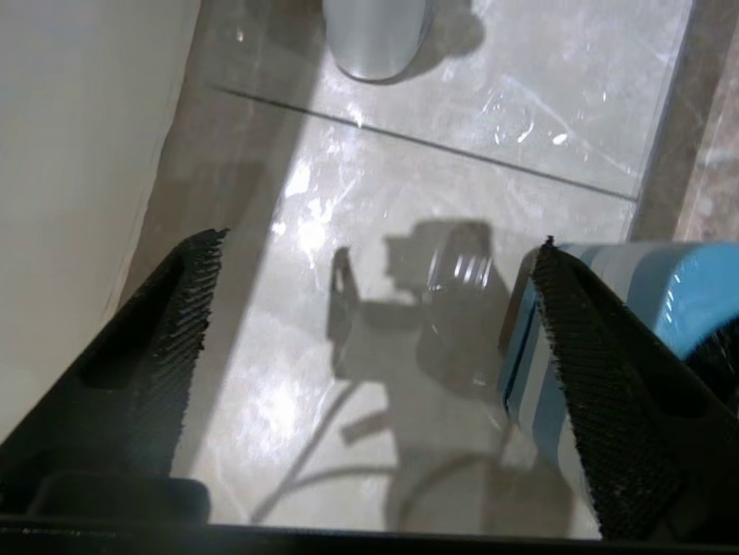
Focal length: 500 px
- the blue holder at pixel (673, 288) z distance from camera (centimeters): 14.8
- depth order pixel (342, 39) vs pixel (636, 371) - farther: pixel (342, 39)
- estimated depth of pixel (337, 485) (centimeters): 33.6
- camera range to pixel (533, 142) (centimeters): 31.5
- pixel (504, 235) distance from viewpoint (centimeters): 32.1
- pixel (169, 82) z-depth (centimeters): 31.5
